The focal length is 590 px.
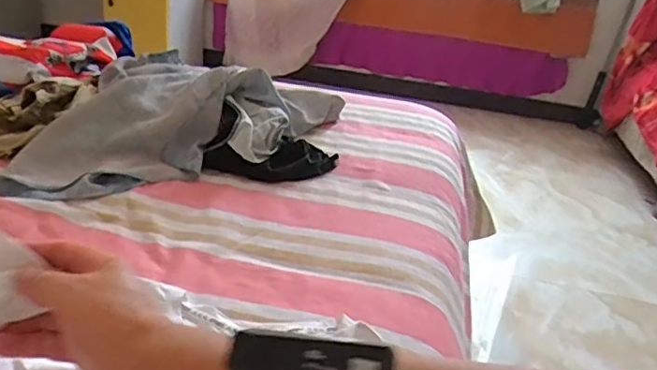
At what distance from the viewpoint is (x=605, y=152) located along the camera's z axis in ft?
8.47

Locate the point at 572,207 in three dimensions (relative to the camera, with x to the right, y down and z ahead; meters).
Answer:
(0.857, 0.079, 2.088)

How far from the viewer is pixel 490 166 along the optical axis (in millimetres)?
2276

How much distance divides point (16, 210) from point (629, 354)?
130.2 cm

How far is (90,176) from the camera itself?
0.80 metres

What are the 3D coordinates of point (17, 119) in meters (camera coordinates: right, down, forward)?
(-0.466, -0.098, 0.861)

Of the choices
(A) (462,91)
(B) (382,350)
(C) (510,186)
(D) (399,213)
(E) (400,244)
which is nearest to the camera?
(B) (382,350)

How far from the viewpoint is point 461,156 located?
1.16 m

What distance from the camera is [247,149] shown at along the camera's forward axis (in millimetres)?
874

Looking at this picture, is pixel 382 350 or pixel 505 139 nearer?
pixel 382 350

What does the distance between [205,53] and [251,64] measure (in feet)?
0.75

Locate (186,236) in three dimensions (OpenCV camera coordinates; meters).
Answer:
(-0.180, 0.065, 0.736)

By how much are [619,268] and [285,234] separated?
138.4cm

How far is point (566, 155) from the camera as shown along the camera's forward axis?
252.8 cm

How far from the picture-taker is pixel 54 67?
1.08 meters

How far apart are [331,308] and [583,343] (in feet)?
3.23

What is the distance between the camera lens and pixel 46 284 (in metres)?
0.34

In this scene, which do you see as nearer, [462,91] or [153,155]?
[153,155]

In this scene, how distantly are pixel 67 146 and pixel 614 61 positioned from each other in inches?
94.97

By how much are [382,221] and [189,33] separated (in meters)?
2.04

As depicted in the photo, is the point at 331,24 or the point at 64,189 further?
the point at 331,24

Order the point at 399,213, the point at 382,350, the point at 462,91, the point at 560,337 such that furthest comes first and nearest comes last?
the point at 462,91, the point at 560,337, the point at 399,213, the point at 382,350

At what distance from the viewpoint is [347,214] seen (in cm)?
82.0
